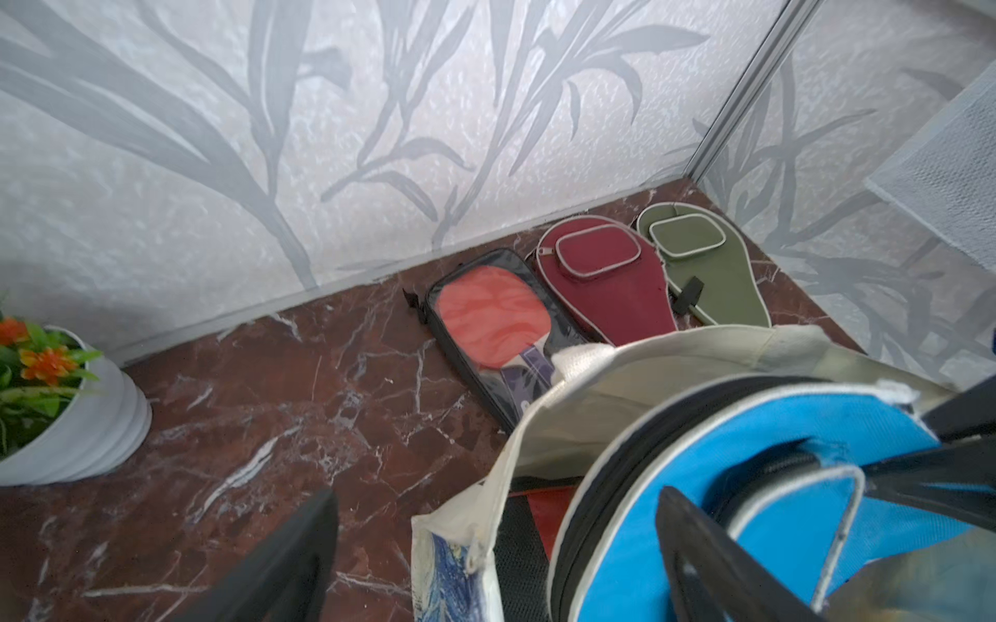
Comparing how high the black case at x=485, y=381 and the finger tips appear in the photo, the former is higher.
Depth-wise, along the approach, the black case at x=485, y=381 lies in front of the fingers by 30 centimetres.
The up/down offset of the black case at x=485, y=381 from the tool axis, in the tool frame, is 19 centimetres down.
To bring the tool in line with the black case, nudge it left.
